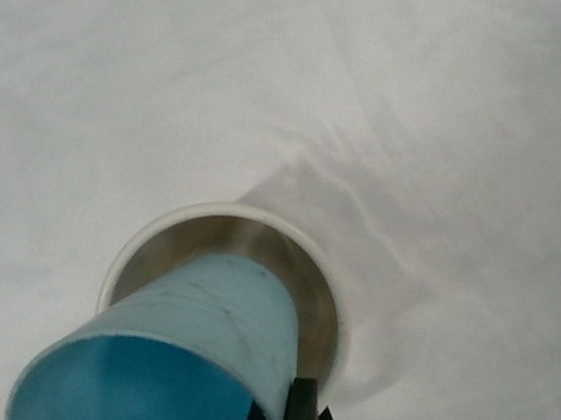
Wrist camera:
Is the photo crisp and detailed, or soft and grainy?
It is soft and grainy.
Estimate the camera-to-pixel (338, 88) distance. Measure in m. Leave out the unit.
0.27
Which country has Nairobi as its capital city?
Nairobi is the capital of Kenya.
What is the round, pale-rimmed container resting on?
It is resting on a white, slightly wrinkled surface that looks like cloth.
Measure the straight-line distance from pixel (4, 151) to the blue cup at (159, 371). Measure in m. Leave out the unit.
0.15
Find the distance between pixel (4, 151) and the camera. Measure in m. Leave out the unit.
0.28
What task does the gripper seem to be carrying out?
It seems to be putting one cup into another or lifting it out.
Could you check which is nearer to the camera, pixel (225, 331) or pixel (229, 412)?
pixel (225, 331)
